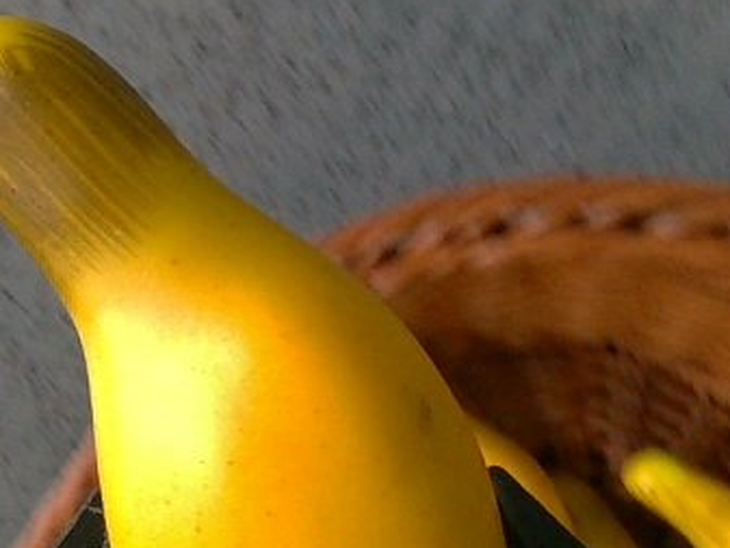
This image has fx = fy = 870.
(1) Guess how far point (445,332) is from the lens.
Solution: 206 mm
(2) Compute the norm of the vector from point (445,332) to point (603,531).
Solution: 59 mm
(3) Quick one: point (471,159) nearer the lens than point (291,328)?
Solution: No
